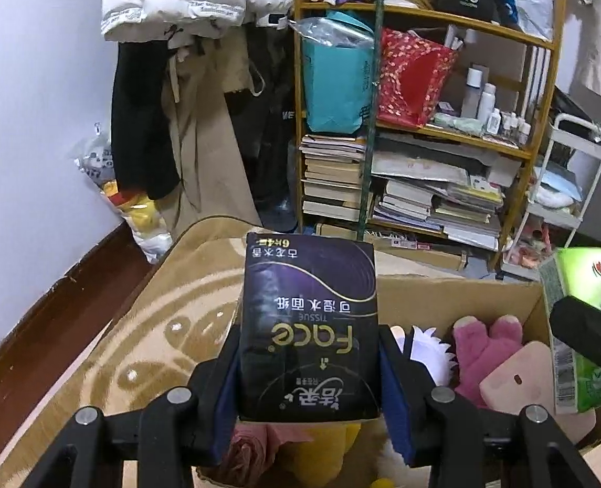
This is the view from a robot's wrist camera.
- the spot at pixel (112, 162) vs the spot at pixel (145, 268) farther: spot at pixel (145, 268)
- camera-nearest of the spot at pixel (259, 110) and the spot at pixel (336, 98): spot at pixel (336, 98)
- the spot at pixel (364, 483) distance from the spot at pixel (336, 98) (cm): 80.6
